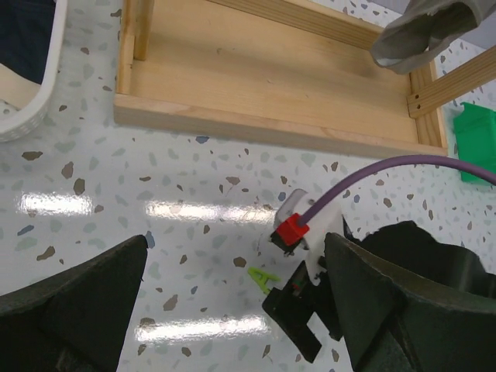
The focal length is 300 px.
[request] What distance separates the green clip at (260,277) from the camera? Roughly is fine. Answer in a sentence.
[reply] The range from the camera to the green clip at (260,277) is 0.42 metres.
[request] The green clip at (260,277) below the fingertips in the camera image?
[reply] Yes.
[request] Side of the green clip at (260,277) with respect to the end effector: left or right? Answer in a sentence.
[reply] With the gripper as reference, the green clip at (260,277) sits to the right.
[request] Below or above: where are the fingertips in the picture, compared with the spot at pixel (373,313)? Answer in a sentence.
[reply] The fingertips appear above the spot at pixel (373,313) in the picture.
